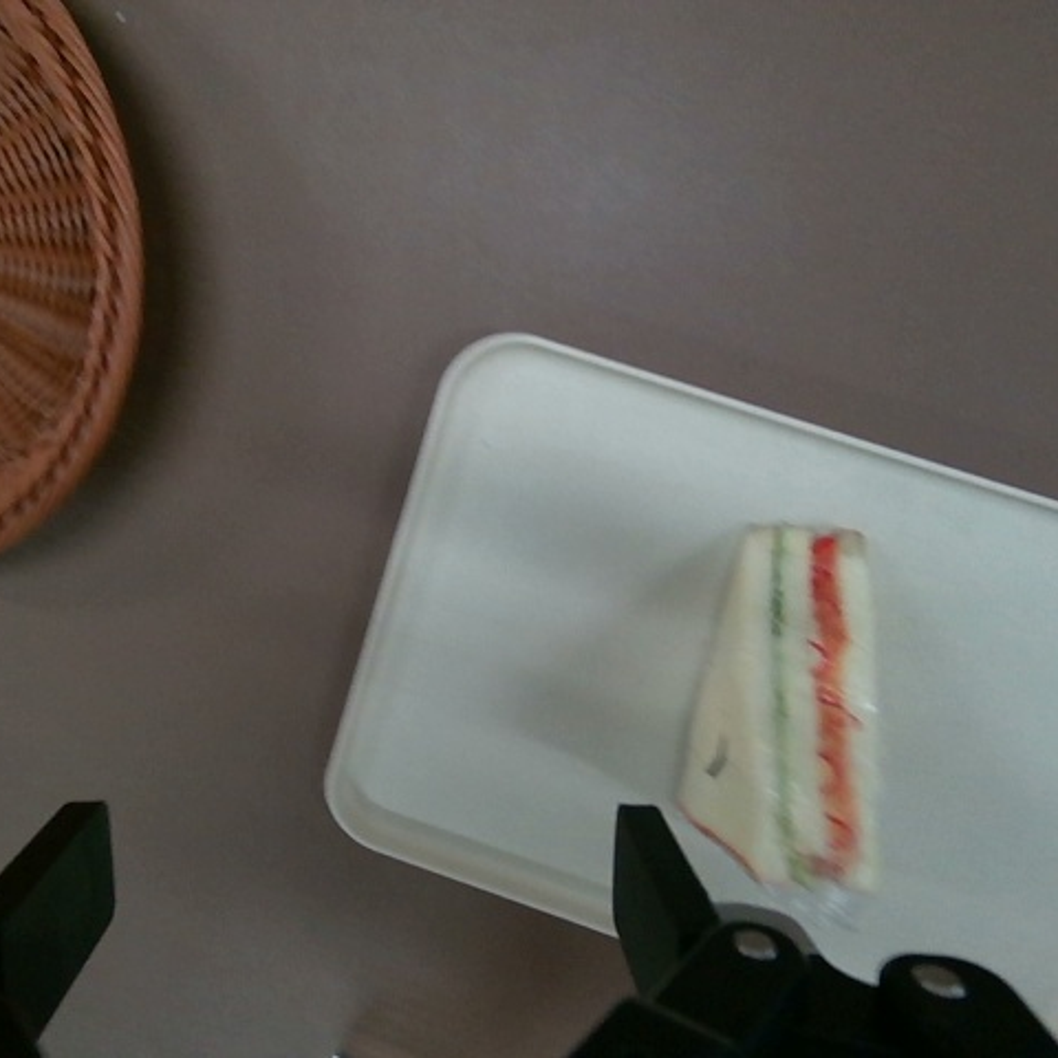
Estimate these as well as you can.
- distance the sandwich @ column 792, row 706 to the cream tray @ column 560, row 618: 10.9 cm
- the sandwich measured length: 14.4 cm
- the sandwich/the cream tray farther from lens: the cream tray
